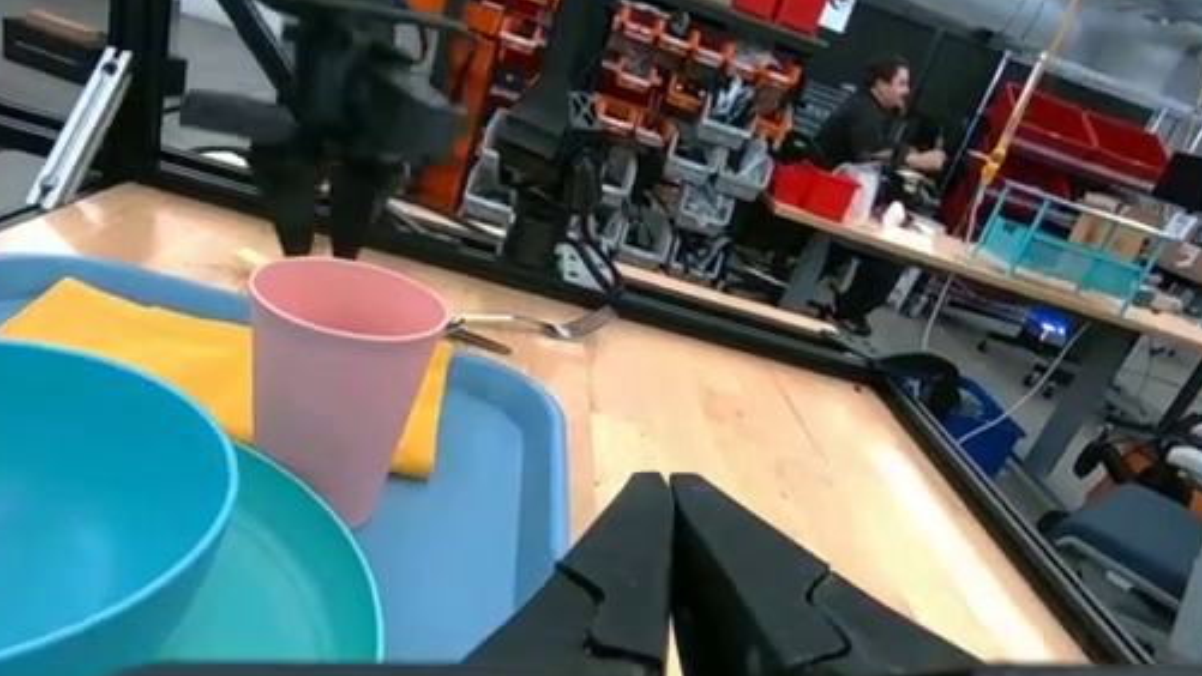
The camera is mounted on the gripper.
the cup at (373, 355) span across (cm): 6.5
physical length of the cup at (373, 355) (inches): 3.8
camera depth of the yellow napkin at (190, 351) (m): 0.436
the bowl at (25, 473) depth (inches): 10.1
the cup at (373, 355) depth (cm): 29.7
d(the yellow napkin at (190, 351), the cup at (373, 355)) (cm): 19.9
